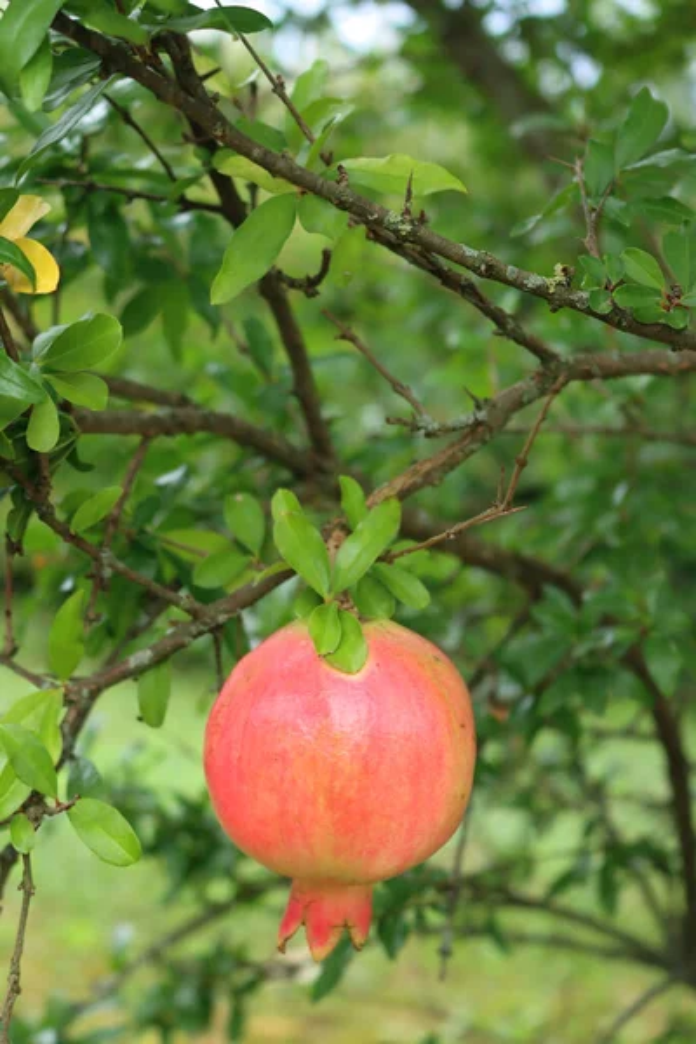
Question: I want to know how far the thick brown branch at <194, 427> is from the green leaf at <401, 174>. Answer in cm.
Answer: About 19.0 cm

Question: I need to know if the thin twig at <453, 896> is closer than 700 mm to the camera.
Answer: No

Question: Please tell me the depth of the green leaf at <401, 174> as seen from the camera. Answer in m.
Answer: About 0.634 m

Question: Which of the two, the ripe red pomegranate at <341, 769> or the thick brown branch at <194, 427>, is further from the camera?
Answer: The thick brown branch

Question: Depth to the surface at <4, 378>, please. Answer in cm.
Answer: About 58.8 cm

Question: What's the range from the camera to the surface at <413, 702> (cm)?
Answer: About 59.5 cm

